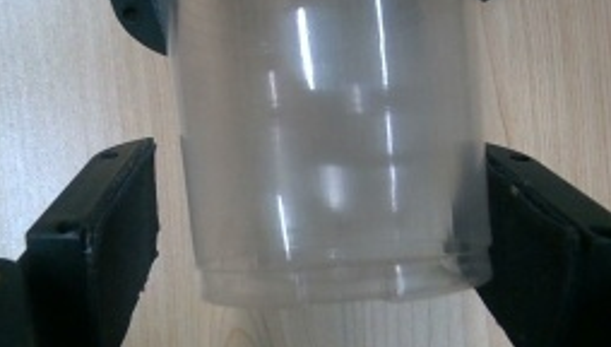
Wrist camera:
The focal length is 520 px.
Which object has the greater depth, pixel (316, 316) or pixel (571, 273)?
pixel (316, 316)
Which is closer: pixel (604, 336), pixel (544, 145)?
pixel (604, 336)
How far does pixel (268, 85) lie from the point of view of this shot? Measure in cm. Number only.
9
What's the spatial distance between pixel (604, 336) and pixel (316, 316)? Measure in cm. Number only.
16
How far does the camera sit from pixel (405, 3)? Measure in cm. Number only.
9
Give me the depth of pixel (234, 121). Measure in cm. Number only.
9
